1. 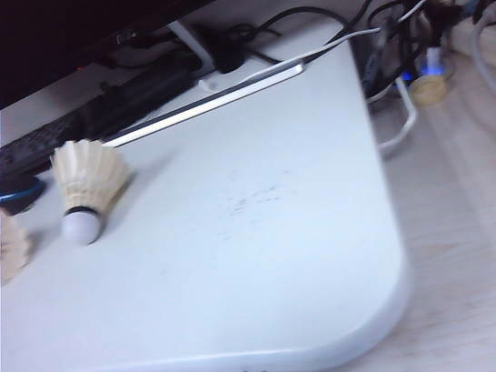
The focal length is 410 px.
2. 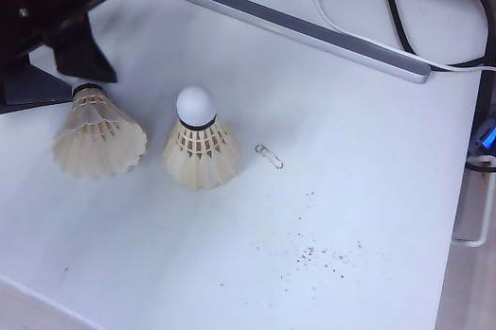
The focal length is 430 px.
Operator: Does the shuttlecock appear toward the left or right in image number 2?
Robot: left
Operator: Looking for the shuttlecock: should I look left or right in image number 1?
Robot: left
